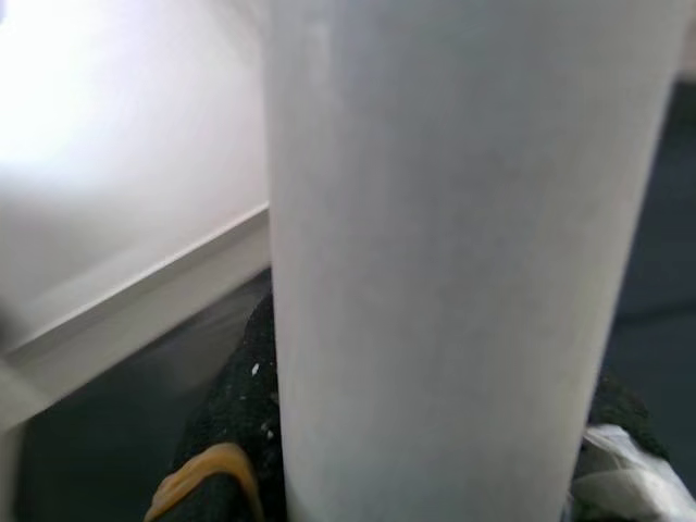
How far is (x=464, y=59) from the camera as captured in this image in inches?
1.72

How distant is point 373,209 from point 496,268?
0.01 m

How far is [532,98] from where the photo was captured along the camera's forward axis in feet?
0.14

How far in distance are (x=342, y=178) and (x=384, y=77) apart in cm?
1.1

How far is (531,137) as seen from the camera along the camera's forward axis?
0.148 ft

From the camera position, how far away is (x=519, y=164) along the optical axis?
46mm

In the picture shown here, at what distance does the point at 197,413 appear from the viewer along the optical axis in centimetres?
6.6

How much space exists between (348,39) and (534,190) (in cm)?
2.5

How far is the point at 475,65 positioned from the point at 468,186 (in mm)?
12

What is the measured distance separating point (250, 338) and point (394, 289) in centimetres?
3.0

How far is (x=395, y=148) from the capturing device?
0.05 meters

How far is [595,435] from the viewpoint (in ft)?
0.20

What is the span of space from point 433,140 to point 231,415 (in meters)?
0.05

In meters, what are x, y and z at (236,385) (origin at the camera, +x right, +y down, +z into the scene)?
(-0.017, 0.019, 0.065)

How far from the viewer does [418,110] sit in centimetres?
4.5

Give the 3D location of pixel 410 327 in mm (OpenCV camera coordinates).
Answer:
(7, 9, 51)

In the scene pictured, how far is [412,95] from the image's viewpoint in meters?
0.04

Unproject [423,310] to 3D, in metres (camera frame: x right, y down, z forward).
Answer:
(0.008, 0.006, 0.050)
